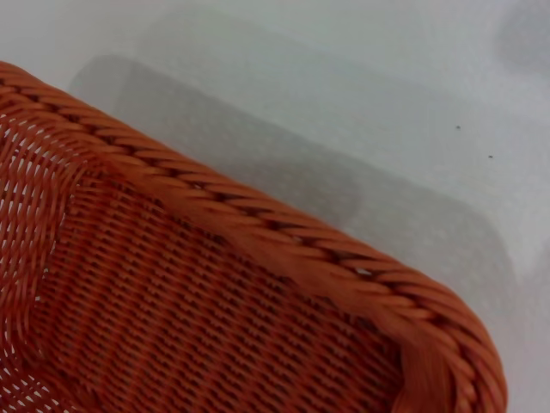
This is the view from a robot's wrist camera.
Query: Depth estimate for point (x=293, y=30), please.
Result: 0.287 metres
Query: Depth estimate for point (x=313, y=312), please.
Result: 0.265 metres
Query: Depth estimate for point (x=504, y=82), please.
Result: 0.246 metres
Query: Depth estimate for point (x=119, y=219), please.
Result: 0.328 metres
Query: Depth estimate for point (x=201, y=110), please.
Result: 0.308 metres
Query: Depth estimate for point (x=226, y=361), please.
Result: 0.286 metres
